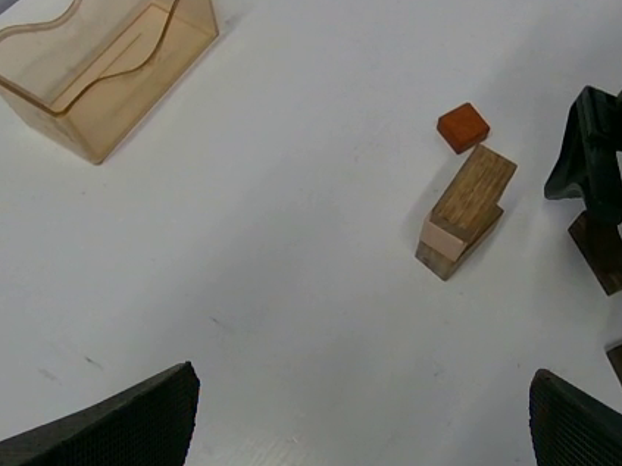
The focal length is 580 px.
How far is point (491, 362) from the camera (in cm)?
40.0
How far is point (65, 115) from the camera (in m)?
0.370
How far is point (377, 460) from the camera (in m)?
0.374
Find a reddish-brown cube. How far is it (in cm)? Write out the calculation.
Location: (462, 127)
Edges: (446, 139), (480, 116)
Apparent size = sqrt((480 - 446)^2 + (139 - 116)^2) = 41 px
Physical size ≈ 3.3 cm
Distance = focal length * physical size / apparent size = 580 * 3.3 / 41 = 46.7 cm
